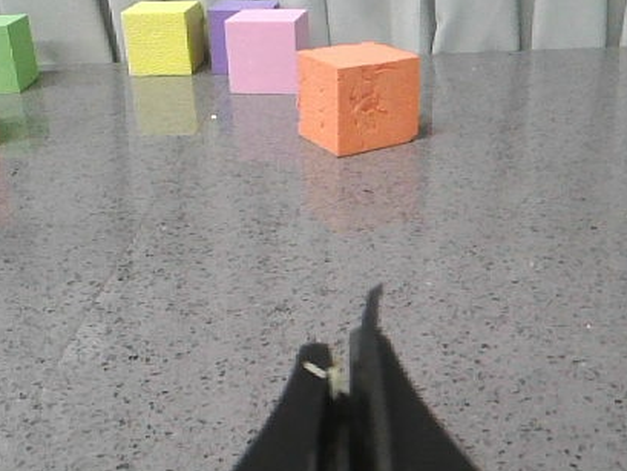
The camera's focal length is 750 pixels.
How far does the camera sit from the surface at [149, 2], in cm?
~74 centimetres
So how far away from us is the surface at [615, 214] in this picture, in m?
~0.40 metres
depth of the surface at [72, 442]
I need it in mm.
~259 millimetres
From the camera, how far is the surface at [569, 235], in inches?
~15 inches
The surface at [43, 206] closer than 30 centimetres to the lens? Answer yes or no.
no
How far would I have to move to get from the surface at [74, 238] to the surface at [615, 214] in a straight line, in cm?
~28 centimetres
